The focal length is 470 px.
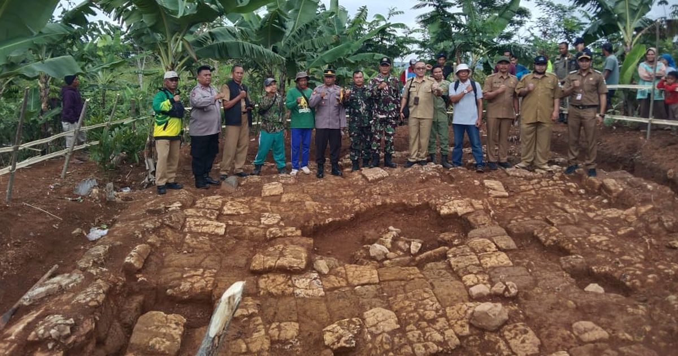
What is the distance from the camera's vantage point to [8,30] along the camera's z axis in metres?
4.46

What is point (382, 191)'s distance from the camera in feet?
19.3

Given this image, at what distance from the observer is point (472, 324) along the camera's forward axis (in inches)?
137

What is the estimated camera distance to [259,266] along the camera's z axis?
4.24 meters

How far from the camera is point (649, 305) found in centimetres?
355

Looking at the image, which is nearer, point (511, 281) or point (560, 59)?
point (511, 281)

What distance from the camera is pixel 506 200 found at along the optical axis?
5625 millimetres

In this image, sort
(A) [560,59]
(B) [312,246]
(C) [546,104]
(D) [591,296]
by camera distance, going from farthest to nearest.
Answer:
(A) [560,59]
(C) [546,104]
(B) [312,246]
(D) [591,296]

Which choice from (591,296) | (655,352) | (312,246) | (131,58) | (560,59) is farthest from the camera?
(131,58)

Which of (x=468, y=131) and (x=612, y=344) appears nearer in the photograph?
(x=612, y=344)

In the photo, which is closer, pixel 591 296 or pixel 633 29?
pixel 591 296

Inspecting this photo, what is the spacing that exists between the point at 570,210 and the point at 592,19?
695cm

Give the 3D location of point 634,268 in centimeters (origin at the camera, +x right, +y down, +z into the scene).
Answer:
(256, 78, 404)

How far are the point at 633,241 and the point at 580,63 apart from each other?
8.91 feet

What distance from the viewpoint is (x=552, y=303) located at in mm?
3680

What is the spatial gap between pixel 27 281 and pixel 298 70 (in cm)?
645

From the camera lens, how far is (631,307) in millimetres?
3516

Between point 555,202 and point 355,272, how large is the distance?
2788 millimetres

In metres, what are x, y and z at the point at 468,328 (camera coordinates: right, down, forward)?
(0.95, 1.11, 3.45)

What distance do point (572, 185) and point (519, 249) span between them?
1900 millimetres

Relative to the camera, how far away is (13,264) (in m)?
3.97

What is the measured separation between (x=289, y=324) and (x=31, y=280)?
2.23 m

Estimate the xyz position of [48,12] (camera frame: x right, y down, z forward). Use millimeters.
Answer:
(-2821, -1604, 4527)
